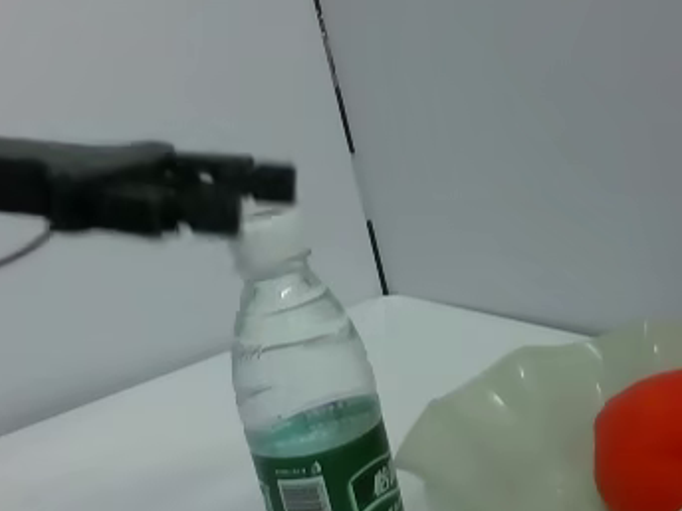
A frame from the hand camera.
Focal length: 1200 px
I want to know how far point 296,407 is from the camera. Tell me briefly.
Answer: Looking through the camera, point 296,407 is about 49.3 cm away.
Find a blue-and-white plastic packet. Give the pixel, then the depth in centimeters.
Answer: I can't answer that: there isn't a blue-and-white plastic packet in the photo.
